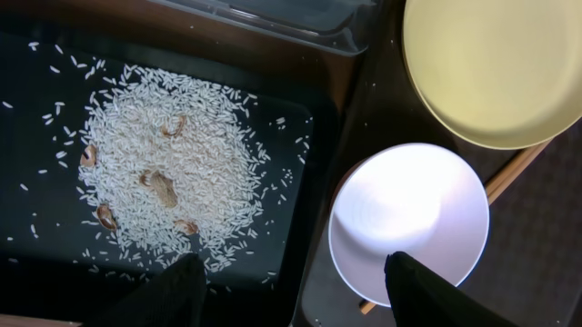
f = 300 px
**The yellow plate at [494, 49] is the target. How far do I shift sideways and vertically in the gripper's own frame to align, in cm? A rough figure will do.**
right: 17 cm and up: 5 cm

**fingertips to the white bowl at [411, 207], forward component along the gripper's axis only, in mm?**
138 mm

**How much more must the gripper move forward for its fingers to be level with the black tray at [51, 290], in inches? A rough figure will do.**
3 in

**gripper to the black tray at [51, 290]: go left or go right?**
left

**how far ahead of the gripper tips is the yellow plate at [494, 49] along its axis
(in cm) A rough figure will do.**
19 cm

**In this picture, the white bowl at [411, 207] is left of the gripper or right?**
right

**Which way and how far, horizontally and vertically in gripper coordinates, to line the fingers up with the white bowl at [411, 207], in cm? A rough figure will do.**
right: 10 cm and down: 7 cm

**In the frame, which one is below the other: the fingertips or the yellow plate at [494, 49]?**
the fingertips

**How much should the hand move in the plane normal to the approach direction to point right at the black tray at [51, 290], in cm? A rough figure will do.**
left: 18 cm and down: 11 cm

